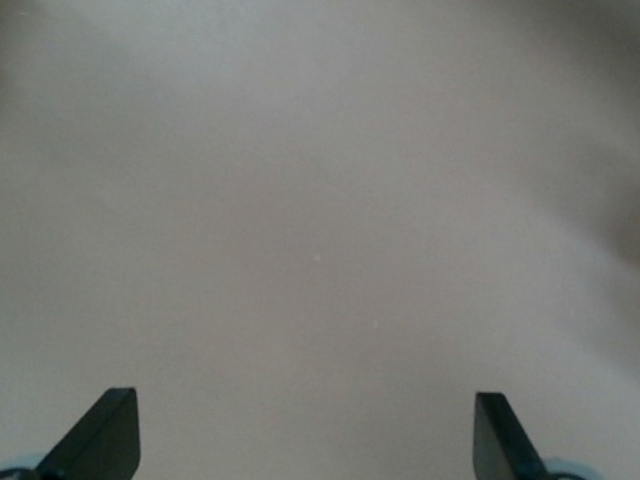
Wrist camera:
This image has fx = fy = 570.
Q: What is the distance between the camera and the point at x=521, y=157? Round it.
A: ~60 centimetres
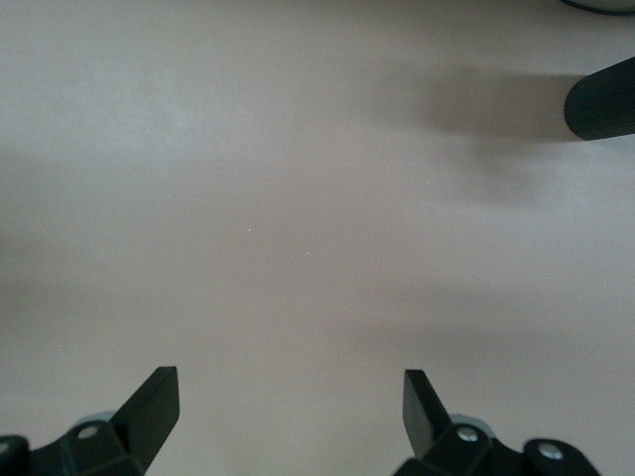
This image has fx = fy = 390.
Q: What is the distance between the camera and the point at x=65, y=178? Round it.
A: ~58 centimetres
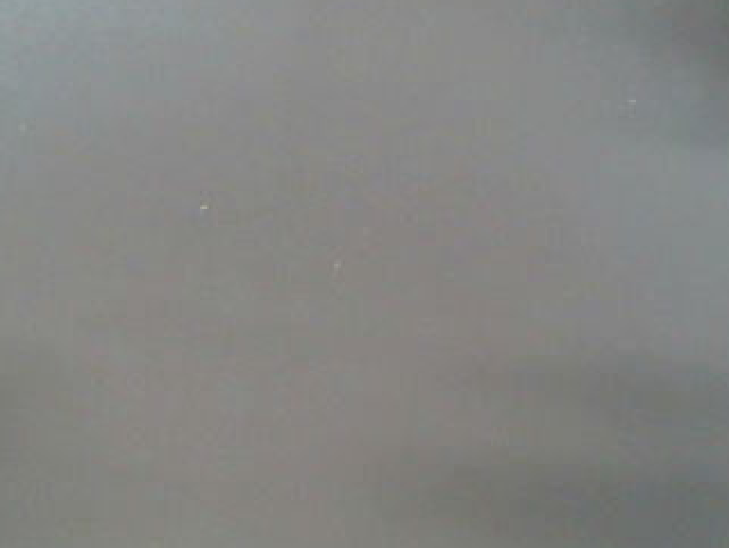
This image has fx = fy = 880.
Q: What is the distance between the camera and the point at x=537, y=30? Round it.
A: ~57 centimetres
